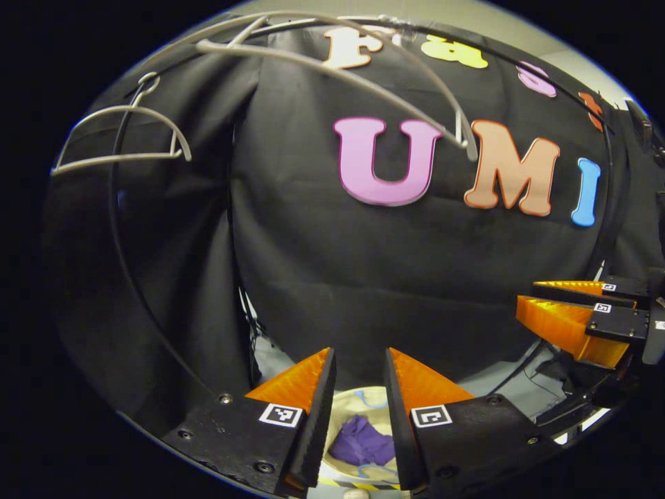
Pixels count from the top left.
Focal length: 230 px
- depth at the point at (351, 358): 73.5 cm
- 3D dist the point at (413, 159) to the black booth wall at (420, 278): 36.5 cm
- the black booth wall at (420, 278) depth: 57.1 cm
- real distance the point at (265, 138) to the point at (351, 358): 90.5 cm
